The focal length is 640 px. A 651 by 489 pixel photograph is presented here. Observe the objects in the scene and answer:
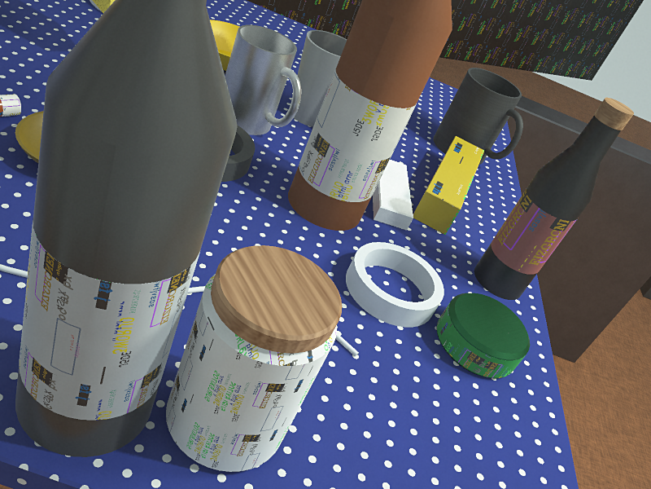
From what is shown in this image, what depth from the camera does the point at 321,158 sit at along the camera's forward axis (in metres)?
0.652

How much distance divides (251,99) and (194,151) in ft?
1.631

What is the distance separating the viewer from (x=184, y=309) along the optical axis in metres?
0.531

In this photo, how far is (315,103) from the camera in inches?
33.11

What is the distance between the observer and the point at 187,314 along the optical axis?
0.527 m

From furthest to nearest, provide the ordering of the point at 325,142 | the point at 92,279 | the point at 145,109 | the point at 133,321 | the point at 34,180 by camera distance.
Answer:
the point at 325,142 > the point at 34,180 > the point at 133,321 > the point at 92,279 > the point at 145,109

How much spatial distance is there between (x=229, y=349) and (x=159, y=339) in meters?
0.041

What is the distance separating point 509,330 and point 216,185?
1.267ft

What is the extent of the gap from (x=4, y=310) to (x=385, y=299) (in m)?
0.318

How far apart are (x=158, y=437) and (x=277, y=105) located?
47.1 centimetres

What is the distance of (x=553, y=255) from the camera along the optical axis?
2018mm

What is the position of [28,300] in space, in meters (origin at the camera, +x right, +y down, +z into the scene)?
(-0.163, 0.031, 0.350)

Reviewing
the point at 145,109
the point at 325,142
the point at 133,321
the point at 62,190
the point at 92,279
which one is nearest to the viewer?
the point at 145,109

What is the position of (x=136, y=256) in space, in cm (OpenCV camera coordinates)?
(-9.1, 0.6, 30.7)

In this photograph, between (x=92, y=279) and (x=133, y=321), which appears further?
(x=133, y=321)

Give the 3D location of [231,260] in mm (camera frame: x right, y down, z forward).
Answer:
(-57, 10, 385)

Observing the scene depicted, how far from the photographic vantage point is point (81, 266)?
1.013 ft

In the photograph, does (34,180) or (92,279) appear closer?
(92,279)

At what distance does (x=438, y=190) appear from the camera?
0.762 meters

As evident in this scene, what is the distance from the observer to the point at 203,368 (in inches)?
15.02

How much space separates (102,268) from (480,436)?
363 mm

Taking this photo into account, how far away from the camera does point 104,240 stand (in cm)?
29.8

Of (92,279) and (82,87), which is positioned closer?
(82,87)
